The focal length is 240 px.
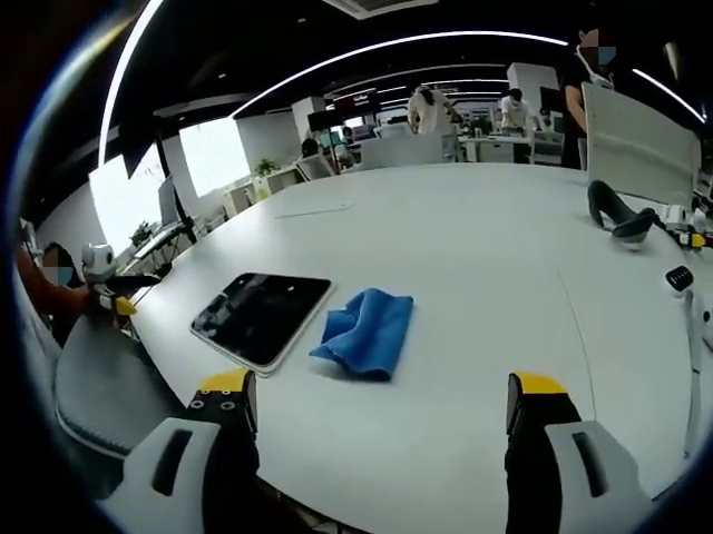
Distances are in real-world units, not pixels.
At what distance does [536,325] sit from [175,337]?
525 millimetres

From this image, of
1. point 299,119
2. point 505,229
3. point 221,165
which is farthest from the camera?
point 299,119

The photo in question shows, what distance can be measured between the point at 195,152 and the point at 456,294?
18.931 ft

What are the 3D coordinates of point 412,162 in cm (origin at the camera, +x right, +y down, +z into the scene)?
(23.2, -58.2, 116.3)

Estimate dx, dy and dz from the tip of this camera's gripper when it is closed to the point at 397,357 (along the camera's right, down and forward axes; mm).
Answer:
(13, 24, 73)

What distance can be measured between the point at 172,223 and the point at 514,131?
4.074 meters

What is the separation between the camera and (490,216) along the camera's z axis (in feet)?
1.396

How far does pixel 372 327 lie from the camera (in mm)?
220

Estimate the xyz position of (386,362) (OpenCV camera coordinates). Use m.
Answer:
(0.014, 0.080, 0.191)

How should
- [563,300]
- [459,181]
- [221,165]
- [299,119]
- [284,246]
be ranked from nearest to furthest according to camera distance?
[563,300] < [284,246] < [459,181] < [221,165] < [299,119]

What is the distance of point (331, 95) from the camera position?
491.5 centimetres

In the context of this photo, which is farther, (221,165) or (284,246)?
(221,165)

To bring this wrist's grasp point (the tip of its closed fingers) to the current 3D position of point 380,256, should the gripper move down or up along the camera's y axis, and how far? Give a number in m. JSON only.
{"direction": "up", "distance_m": 0.077}

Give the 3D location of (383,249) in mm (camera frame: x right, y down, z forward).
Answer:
(23, -34, 389)

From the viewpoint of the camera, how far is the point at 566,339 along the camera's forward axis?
16.7 cm

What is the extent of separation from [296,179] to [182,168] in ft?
8.804

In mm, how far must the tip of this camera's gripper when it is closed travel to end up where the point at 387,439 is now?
76

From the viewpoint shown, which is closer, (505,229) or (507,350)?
(507,350)

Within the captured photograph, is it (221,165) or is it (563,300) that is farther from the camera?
(221,165)

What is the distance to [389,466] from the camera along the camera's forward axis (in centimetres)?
12.4

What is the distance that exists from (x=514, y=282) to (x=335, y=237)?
1.130ft

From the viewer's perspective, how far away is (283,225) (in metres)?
0.637

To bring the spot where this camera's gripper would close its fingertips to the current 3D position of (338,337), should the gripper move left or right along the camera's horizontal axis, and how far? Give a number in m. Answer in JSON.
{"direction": "left", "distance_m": 0.040}

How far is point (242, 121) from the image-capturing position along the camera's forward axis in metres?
4.361

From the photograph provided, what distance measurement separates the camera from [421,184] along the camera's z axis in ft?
2.376

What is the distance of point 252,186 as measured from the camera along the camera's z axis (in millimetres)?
4280

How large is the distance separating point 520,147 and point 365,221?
2.897 m
